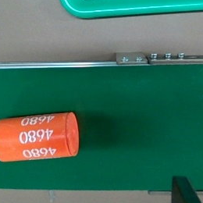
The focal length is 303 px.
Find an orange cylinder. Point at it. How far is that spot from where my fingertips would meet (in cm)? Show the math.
Where the fingertips would meet: at (85, 183), depth ≈ 16.4 cm
Orange cylinder: at (35, 135), depth ≈ 30.1 cm
Forward = object depth − fingertip depth = 30.1 − 16.4 = 13.7 cm
Right of the fingertips ≈ -5.9 cm
Down from the fingertips ≈ 0.2 cm
Total distance = √(forward² + right² + down²) = √(13.7² + (-5.9)² + 0.2²) = 14.9 cm
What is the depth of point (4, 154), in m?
0.307
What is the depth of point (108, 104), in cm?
32.9
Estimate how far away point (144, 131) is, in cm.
33.5
